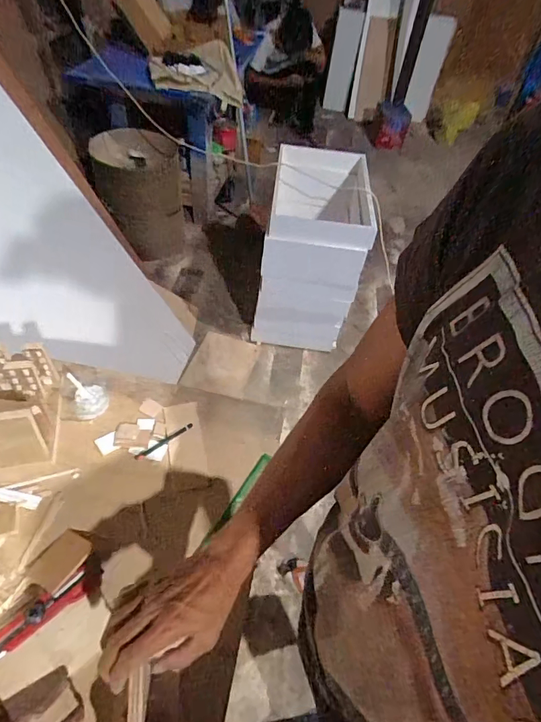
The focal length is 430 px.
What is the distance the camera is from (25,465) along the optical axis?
665mm

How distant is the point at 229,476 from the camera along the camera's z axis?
2.303 ft

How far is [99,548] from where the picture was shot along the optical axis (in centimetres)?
59.6

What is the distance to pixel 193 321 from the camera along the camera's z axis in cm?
203.3

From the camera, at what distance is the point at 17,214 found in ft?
5.12

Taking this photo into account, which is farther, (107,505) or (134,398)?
(134,398)

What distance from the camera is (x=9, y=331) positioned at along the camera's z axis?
1228mm

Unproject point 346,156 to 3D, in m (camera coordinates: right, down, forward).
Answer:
(0.322, -0.862, 1.838)

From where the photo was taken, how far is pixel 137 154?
2.51 meters

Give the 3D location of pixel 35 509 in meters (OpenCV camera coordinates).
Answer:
(-0.341, 0.215, 0.631)

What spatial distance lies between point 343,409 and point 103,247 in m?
1.61

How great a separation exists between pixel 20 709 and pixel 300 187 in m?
1.86

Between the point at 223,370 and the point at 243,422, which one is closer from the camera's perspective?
the point at 243,422

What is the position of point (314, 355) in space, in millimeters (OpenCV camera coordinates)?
(192, -22, 1895)

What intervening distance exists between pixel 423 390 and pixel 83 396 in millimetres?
642

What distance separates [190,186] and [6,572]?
2.48 meters

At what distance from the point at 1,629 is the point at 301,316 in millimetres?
1427

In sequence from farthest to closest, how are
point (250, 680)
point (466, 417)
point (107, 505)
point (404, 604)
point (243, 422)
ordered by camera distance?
1. point (250, 680)
2. point (243, 422)
3. point (107, 505)
4. point (404, 604)
5. point (466, 417)

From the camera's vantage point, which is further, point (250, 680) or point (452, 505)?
point (250, 680)

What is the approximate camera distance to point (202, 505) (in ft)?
2.15

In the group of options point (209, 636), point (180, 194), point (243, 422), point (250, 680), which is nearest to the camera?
point (209, 636)

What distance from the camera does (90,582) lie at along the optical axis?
561mm

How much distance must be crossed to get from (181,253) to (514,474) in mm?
2596
